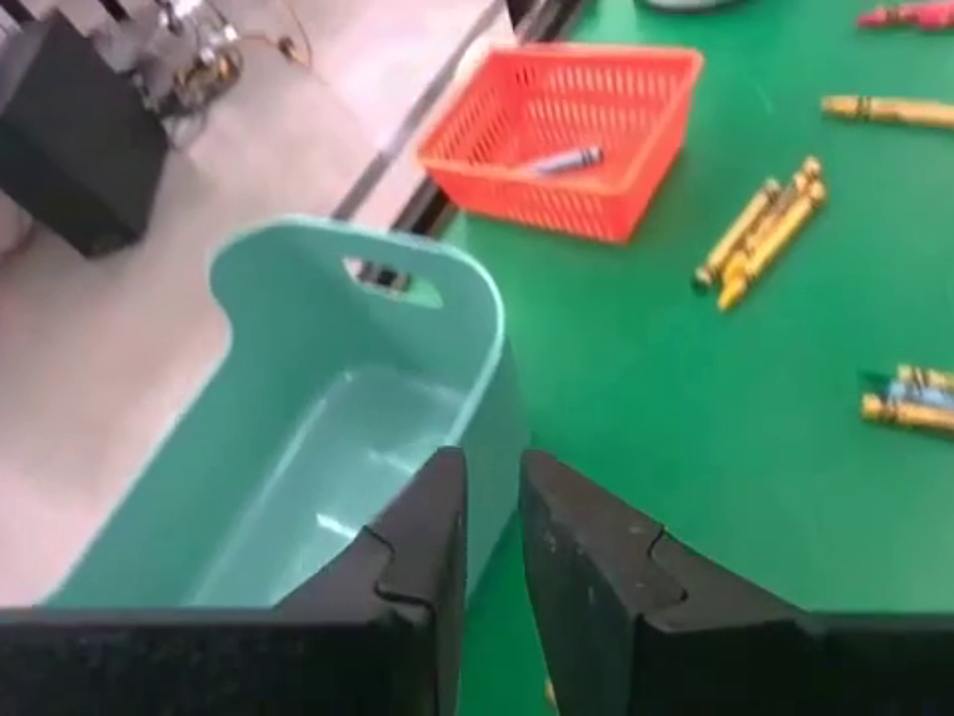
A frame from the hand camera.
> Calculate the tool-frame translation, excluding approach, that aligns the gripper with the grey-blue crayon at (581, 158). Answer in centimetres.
Right by 8.6 cm; up by 3.8 cm
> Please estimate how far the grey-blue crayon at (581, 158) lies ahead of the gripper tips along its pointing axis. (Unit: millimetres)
352 mm
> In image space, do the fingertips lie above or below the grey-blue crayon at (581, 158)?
Below
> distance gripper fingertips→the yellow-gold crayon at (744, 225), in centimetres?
30.9 cm
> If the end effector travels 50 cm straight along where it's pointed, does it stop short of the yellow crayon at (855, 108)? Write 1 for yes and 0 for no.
0
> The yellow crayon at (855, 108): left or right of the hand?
Right
